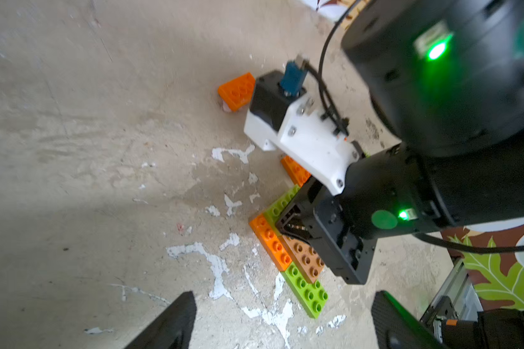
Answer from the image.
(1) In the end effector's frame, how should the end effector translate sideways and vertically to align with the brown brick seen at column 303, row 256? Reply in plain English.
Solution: Aligning the claw with the brown brick seen at column 303, row 256 in the gripper's own frame takes 1.9 cm to the right and 9.2 cm down.
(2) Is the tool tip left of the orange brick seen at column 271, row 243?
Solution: no
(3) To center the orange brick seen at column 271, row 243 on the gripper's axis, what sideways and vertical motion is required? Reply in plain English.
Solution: Aligning the claw with the orange brick seen at column 271, row 243 in the tool frame takes 1.7 cm to the left and 7.5 cm down.
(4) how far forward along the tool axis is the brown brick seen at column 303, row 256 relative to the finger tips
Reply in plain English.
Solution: Projected onto the approach axis, the distance from the fingertips to the brown brick seen at column 303, row 256 comes to 12.0 cm.
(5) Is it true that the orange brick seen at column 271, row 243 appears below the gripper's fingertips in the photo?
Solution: No.
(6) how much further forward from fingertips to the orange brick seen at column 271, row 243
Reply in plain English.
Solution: Moving straight along its axis, the tool tip reaches the level of the orange brick seen at column 271, row 243 after 12.2 cm.
